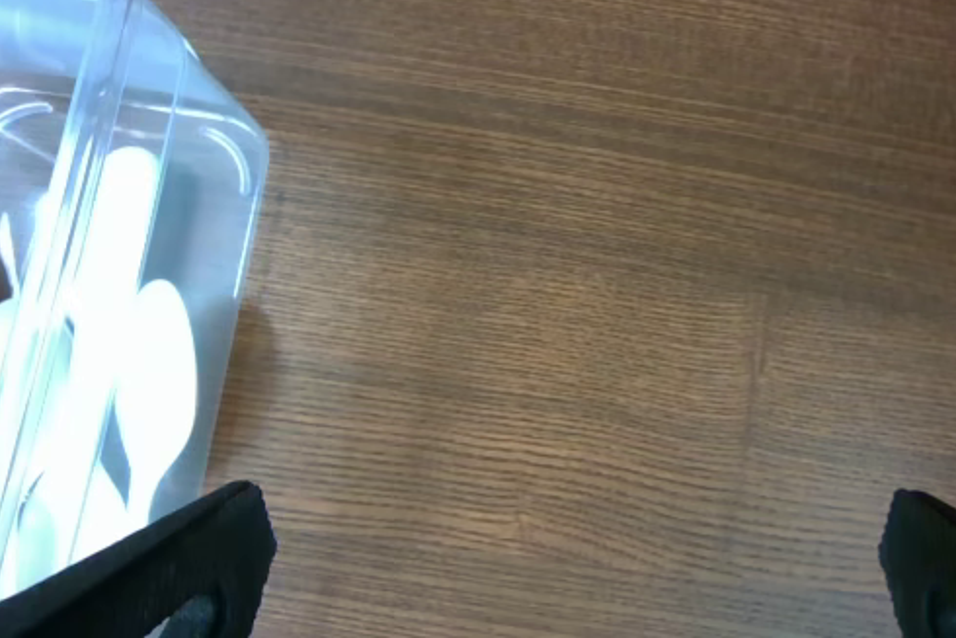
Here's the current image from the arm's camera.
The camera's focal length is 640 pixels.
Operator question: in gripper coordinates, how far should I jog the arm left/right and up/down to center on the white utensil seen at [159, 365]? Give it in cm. 13.2 cm to the left, 3.4 cm down
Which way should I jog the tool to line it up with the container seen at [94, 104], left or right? Left
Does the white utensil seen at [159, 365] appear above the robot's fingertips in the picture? Yes
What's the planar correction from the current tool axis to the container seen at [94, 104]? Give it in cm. 10.1 cm to the left, 5.1 cm up
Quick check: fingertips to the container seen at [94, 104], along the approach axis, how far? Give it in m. Around 0.062 m
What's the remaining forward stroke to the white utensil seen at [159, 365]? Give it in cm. Around 9.7 cm
